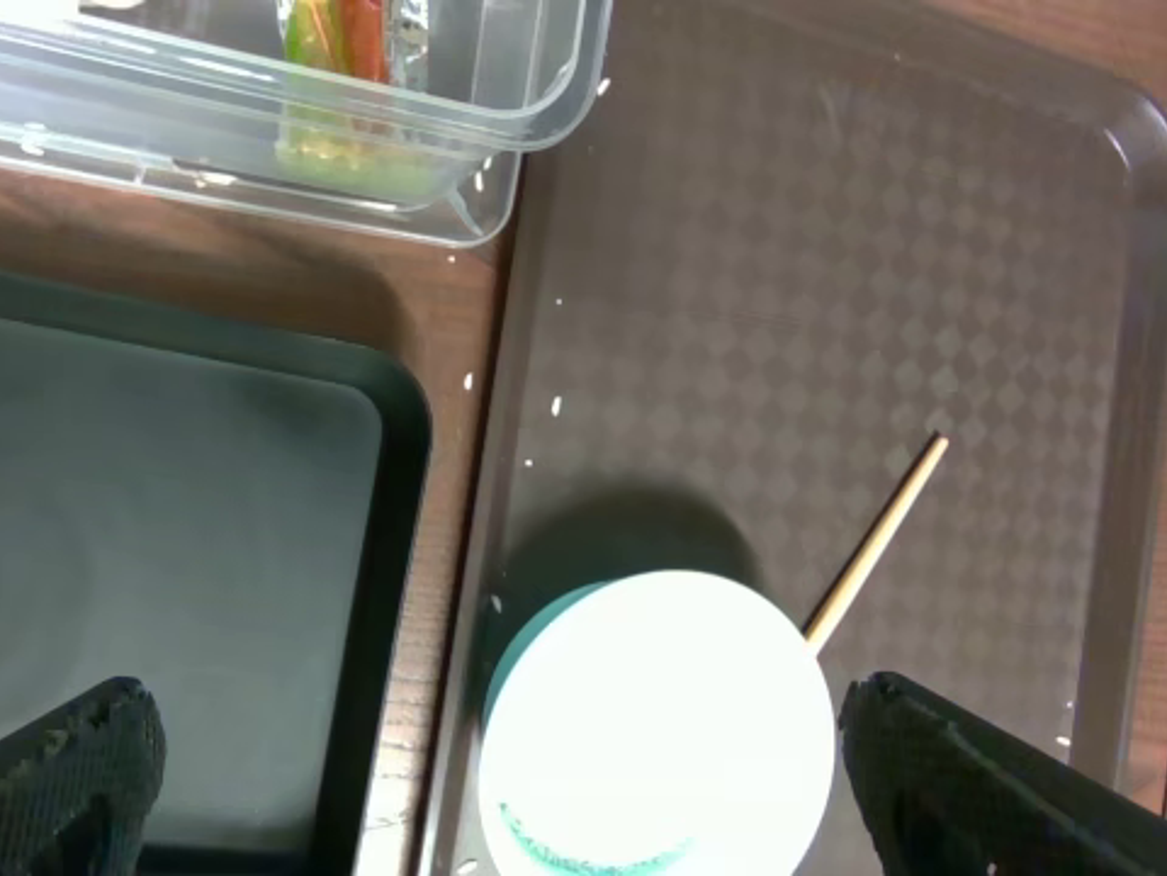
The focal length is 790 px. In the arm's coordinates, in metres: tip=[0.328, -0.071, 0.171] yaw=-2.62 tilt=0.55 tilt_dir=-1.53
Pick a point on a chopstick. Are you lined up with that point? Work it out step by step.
Chopstick: pixel (849, 582)
Spot straight below the gripper: (350, 551)
Offset right in the image ≈ 0.198 m
Offset up in the image ≈ -0.017 m
Image right, in the arm's axes = (cos(yaw), sin(yaw)) = (cos(-2.62), sin(-2.62)) = (-0.867, -0.498)
Image up, in the arm's axes = (-sin(yaw), cos(yaw)) = (0.498, -0.867)
Move = offset right × image right + offset up × image up = 0.198 × (-0.867, -0.498) + (-0.017) × (0.498, -0.867) = (-0.180, -0.084) m
Goal = tip + move = (0.328, -0.071) + (-0.180, -0.084) = (0.148, -0.155) m
Length of the move = √((-0.180)² + (-0.084)²) = 0.199 m
Lined up (within 0.02 m)? 0.199 ≥ 0.02, so no
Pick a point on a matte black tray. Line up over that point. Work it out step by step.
Matte black tray: pixel (66, 487)
Spot straight below the gripper: (350, 551)
Offset right in the image ≈ -0.087 m
Offset up in the image ≈ 0.021 m
Image right, in the arm's axes = (cos(yaw), sin(yaw)) = (cos(-2.62), sin(-2.62)) = (-0.867, -0.498)
Image up, in the arm's axes = (-sin(yaw), cos(yaw)) = (0.498, -0.867)
Move = offset right × image right + offset up × image up = -0.087 × (-0.867, -0.498) + 0.021 × (0.498, -0.867) = (0.086, 0.025) m
Goal = tip + move = (0.328, -0.071) + (0.086, 0.025) = (0.414, -0.046) m
Length of the move = √(0.086² + 0.025²) = 0.090 m
Already lined up (within 0.02 m)? 0.090 ≥ 0.02, so no
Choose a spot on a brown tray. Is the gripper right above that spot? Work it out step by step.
Brown tray: pixel (857, 227)
Spot straight below the gripper: (350, 551)
Offset right in the image ≈ 0.198 m
Offset up in the image ≈ 0.126 m
Image right, in the arm's axes = (cos(yaw), sin(yaw)) = (cos(-2.62), sin(-2.62)) = (-0.867, -0.498)
Image up, in the arm's axes = (-sin(yaw), cos(yaw)) = (0.498, -0.867)
Move = offset right × image right + offset up × image up = 0.198 × (-0.867, -0.498) + 0.126 × (0.498, -0.867) = (-0.109, -0.208) m
Goal = tip + move = (0.328, -0.071) + (-0.109, -0.208) = (0.219, -0.279) m
Length of the move = √((-0.109)² + (-0.208)²) = 0.235 m
Lined up (within 0.02 m)? 0.235 ≥ 0.02, so no
